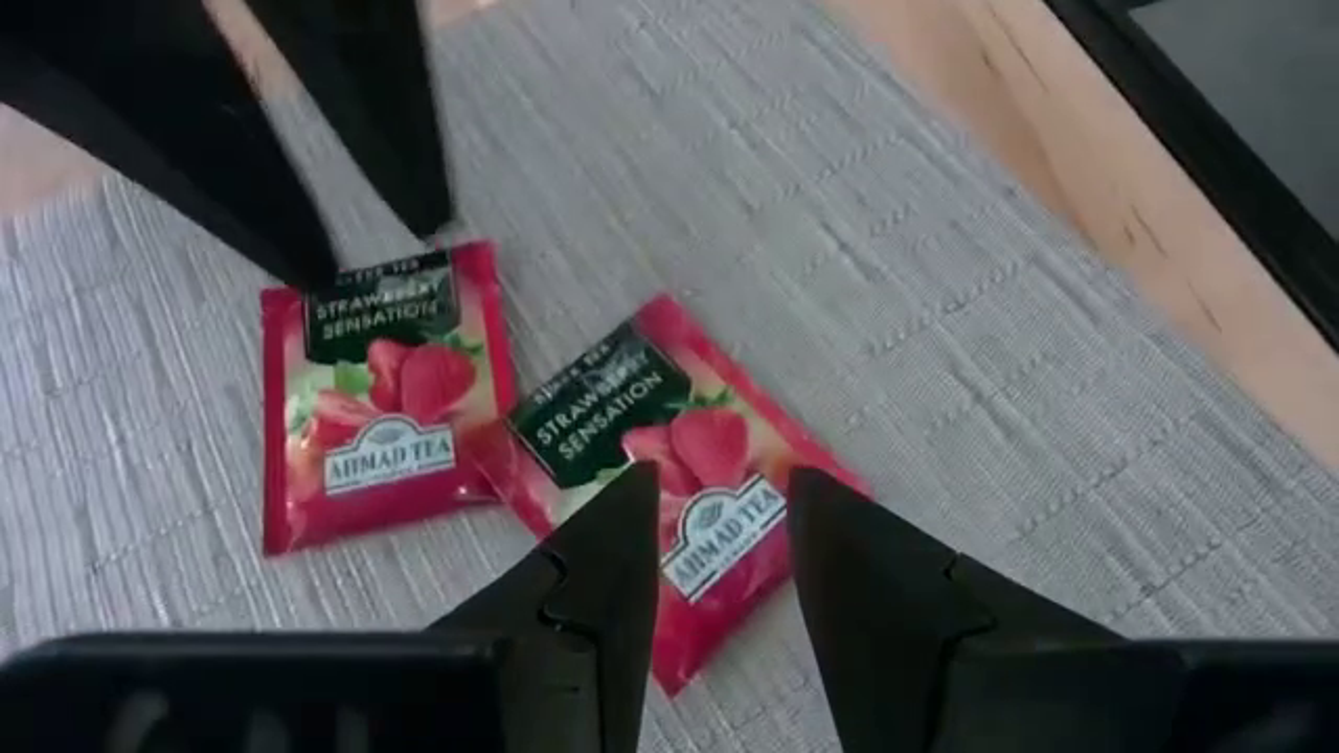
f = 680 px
For my lab report, what is the width of the red strawberry tea sachet at (x=388, y=358) (centimetres)? Answer in JSON.
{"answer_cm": 6.6}

What's the distance from my viewpoint to the red strawberry tea sachet at (x=388, y=358) (centimetres)? Answer in JSON.
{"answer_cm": 17.9}

